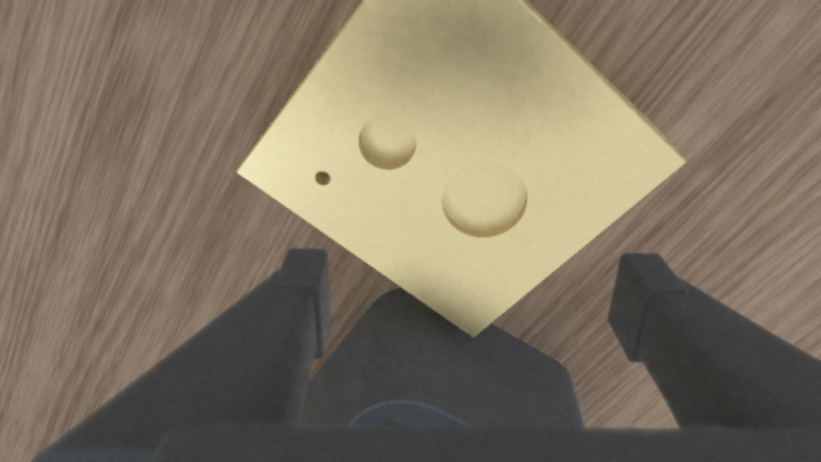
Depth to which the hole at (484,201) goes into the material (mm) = 4
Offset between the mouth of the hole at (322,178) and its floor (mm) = 6
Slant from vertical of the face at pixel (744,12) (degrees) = 90
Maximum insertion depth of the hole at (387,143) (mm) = 6
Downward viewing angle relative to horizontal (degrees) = 59
